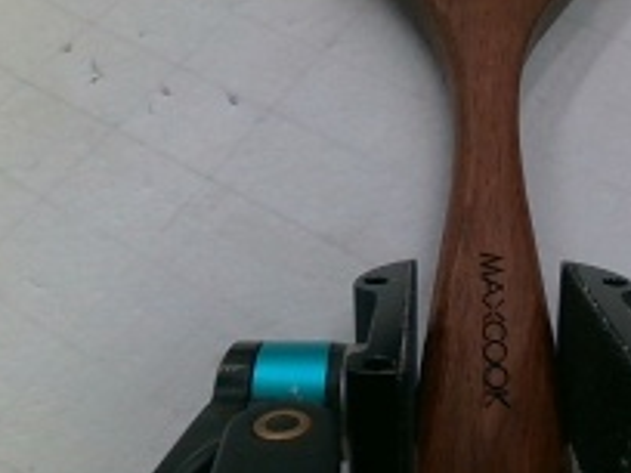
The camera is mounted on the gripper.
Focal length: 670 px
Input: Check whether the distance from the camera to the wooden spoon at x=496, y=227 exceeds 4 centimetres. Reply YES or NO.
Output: YES
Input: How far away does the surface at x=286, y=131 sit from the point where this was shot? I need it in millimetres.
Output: Approx. 142 millimetres
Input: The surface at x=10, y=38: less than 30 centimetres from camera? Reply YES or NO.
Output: YES
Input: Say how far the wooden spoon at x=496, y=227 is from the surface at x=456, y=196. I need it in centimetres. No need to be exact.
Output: Approx. 1 centimetre
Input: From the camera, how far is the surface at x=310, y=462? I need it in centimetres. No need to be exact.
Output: Approx. 6 centimetres
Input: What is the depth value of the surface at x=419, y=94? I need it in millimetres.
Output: Approx. 145 millimetres
